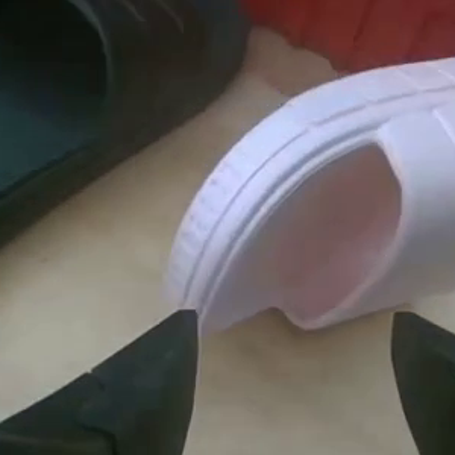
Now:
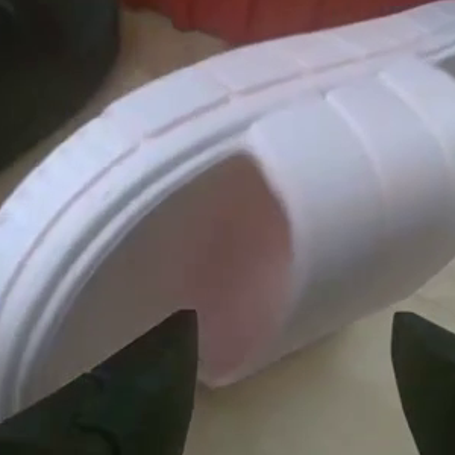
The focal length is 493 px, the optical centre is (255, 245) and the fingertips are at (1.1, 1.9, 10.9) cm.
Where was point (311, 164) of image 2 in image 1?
[420, 157]
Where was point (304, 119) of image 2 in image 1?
[417, 125]
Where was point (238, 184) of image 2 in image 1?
[368, 167]
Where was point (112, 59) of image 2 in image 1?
[239, 67]
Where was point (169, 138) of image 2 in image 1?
[326, 128]
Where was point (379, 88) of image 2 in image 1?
out of view
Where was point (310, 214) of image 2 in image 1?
[415, 194]
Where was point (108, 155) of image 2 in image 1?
[286, 136]
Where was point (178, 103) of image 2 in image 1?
[334, 104]
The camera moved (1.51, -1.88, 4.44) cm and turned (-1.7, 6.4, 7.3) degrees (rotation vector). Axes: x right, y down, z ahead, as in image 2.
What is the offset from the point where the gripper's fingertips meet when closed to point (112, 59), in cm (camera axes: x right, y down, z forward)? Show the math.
In image 1: (239, 67)
Lens distortion: small
With the camera's turn undone = (239, 67) rotated by (1.7, -6.4, -7.3) degrees = (159, 55)
Parallax in x = 159 - 112 = 47 px
Pixels from centre = 159 - 255 = -96 px
Depth = (focal length × move right - pixels from centre × move ahead) / parallax = (493 × 1.51 - (-96) × 4.44) / 47 = (744.43 - (-426.24)) / 47 = 1170.67 / 47 = 24.9 cm
Right of the camera = (x - centre x) × depth / focal length = (112 - 255) × 24.9 / 493 = -7.2 cm
Down from the camera = (y - centre y) × depth / focal length = (59 - 245) × 24.9 / 493 = -9.4 cm
Offset = (right, down, depth) - fingertips = (-7.2, -9.4, 24.9) - (1.1, 1.9, 10.9) = (-8.3, -11.3, 14.0) cm
If I closed now, would that point be between the fingertips? no
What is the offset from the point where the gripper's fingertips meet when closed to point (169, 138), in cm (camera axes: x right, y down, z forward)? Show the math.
In image 1: (326, 128)
Lens distortion: small
With the camera's turn undone = (326, 128) rotated by (1.7, -6.4, -7.3) degrees = (255, 109)
Parallax in x = 255 - 169 = 86 px
Pixels from centre = 255 - 255 = 0 px
Depth = (focal length × move right - pixels from centre × move ahead) / parallax = (493 × 1.51 - 0 × 4.44) / 86 = (744.43 - 0) / 86 = 744.43 / 86 = 8.7 cm
Right of the camera = (x - centre x) × depth / focal length = (169 - 255) × 8.7 / 493 = -1.5 cm
Down from the camera = (y - centre y) × depth / focal length = (138 - 245) × 8.7 / 493 = -1.9 cm
Offset = (right, down, depth) - fingertips = (-1.5, -1.9, 8.7) - (1.1, 1.9, 10.9) = (-2.6, -3.8, -2.2) cm
If I closed now, would that point be between the fingertips? no
